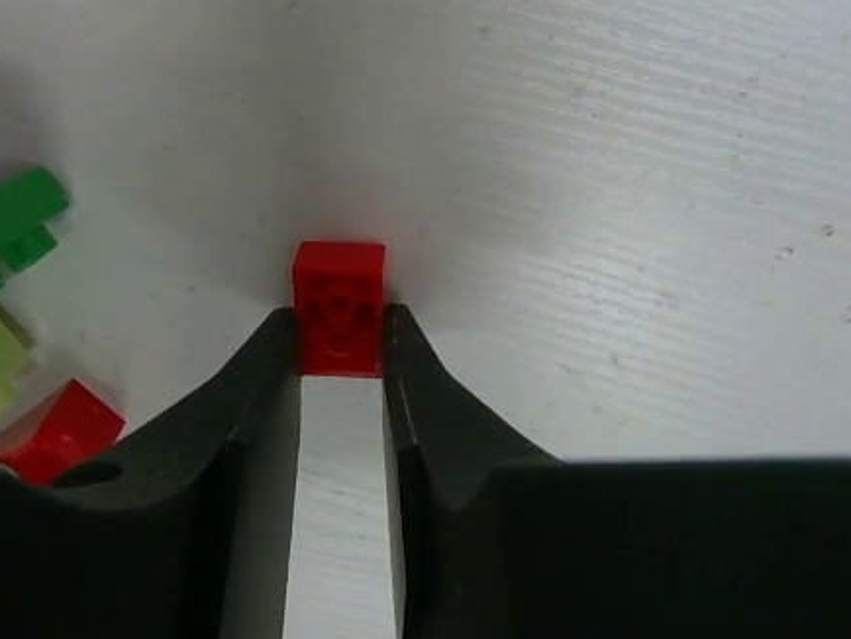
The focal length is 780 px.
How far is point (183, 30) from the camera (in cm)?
12.8
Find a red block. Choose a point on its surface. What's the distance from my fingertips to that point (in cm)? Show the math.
Where the fingertips would meet: pixel (343, 323), depth ≈ 14.9 cm
Red block: pixel (338, 277), depth ≈ 13.8 cm
Ahead = object depth - fingertip depth = 13.8 - 14.9 = -1.1 cm
Right of the fingertips ≈ -0.1 cm
Down from the fingertips ≈ -1.0 cm
Distance = sqrt(ahead^2 + right^2 + down^2) = sqrt((-1.1)^2 + (-0.1)^2 + (-1.0)^2) = 1.5 cm
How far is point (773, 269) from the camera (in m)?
0.138
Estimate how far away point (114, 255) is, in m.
0.151
